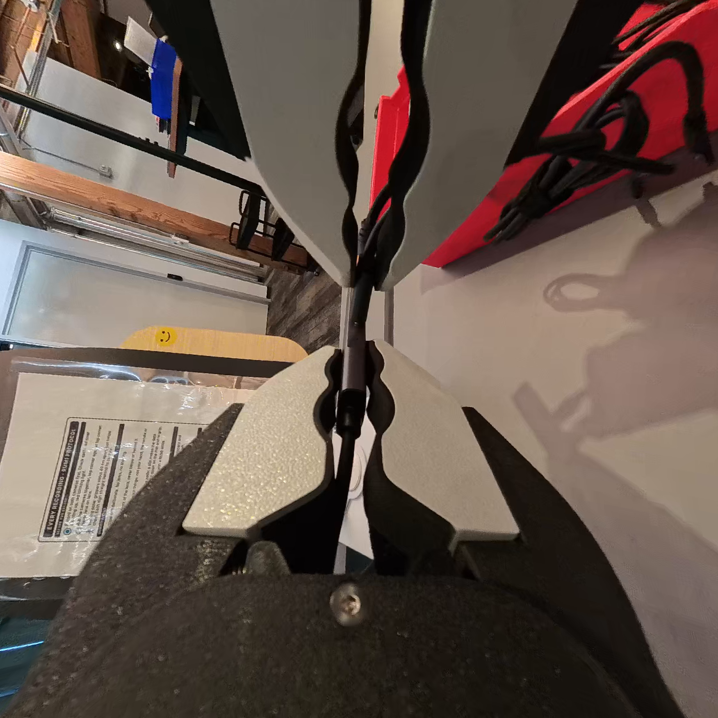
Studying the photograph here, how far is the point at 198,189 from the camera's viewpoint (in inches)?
188.34

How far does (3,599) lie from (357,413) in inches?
18.03

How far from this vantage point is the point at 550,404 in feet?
0.912

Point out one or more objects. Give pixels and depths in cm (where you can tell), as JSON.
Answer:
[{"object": "white tabletop", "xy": [579, 404], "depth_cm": 26.0}, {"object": "hub", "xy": [351, 372], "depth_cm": 10.8}, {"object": "red bin", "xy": [666, 99], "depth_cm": 19.7}, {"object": "cable plug", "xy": [361, 298]}]

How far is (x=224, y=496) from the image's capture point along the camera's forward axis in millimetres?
67

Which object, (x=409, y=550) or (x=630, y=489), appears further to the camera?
(x=630, y=489)

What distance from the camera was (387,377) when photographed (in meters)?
0.107

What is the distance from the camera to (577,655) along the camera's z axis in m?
0.043

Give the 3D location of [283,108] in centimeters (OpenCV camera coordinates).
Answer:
(-1.6, -5.2, 7.2)

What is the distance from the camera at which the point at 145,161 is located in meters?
4.529

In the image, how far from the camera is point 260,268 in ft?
15.914

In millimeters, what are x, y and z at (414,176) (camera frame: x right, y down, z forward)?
(14, -46, 86)

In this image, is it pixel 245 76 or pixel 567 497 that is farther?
pixel 567 497

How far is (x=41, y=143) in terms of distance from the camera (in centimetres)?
397.3

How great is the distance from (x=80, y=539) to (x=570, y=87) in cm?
49.0

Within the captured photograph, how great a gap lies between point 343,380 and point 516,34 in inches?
3.40

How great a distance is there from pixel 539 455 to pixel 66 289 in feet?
14.433

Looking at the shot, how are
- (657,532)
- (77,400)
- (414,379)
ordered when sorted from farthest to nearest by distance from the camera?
(77,400) → (657,532) → (414,379)
